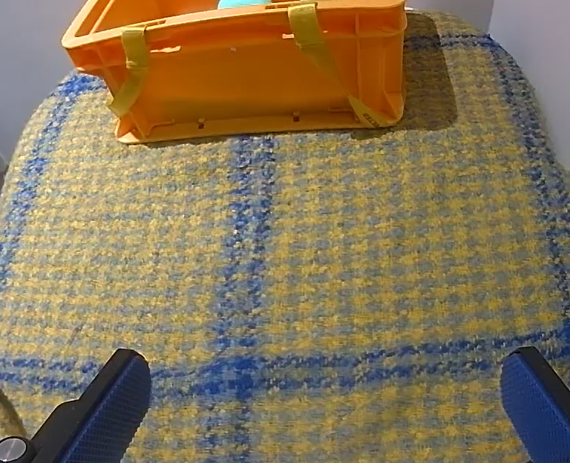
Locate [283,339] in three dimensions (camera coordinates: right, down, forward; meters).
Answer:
(-0.002, 0.078, 0.322)

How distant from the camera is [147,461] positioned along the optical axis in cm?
27.7

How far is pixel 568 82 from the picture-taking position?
36.5 cm

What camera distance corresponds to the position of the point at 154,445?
284mm

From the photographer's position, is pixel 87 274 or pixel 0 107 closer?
pixel 87 274

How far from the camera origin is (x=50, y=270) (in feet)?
1.224

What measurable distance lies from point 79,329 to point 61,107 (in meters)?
0.304

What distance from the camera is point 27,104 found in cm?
67.7

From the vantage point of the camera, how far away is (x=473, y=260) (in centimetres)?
33.3

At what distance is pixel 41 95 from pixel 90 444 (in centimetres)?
74.3

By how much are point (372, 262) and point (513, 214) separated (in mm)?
129

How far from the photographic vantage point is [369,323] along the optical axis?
32.1 centimetres

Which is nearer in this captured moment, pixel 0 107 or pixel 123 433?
pixel 123 433

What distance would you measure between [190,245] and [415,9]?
17.25 inches

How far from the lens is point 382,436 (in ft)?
0.901

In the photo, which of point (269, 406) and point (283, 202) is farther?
point (283, 202)

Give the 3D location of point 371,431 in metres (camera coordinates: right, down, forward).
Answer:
(0.055, 0.133, 0.277)
